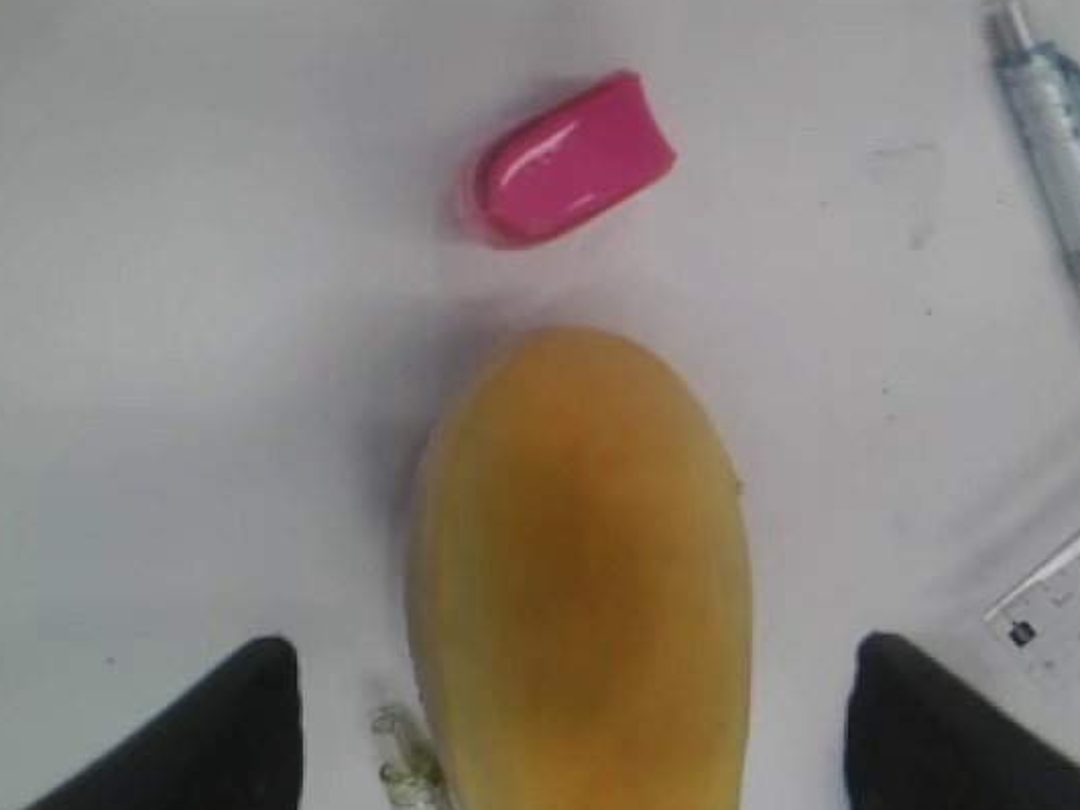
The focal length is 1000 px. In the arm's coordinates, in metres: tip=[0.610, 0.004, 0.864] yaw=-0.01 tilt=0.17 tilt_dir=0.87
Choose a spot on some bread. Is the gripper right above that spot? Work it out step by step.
Bread: at (588, 642)
Spot straight below the gripper: (551, 603)
Offset right in the picture: about 0.006 m
Offset up in the picture: about -0.007 m
Picture right, in the arm's axes = (cos(yaw), sin(yaw)) = (cos(-0.01), sin(-0.01)) = (1.000, -0.010)
Picture up, in the arm's axes = (-sin(yaw), cos(yaw)) = (0.010, 1.000)
Move = offset right * picture right + offset up * picture up = 0.006 * (1.000, -0.010) + (-0.007) * (0.010, 1.000) = (0.006, -0.007) m
New position = tip + move = (0.610, 0.004) + (0.006, -0.007) = (0.616, -0.003) m
Distance to move = sqrt(0.006^2 + (-0.007)^2) = 0.009 m
Lined up (within 0.02 m)? 0.009 < 0.02, so yes
